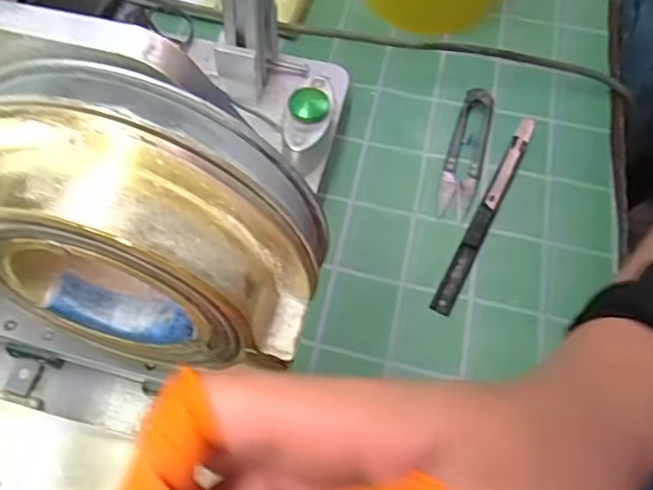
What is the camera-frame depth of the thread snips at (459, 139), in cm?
40.5
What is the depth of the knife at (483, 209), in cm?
38.5
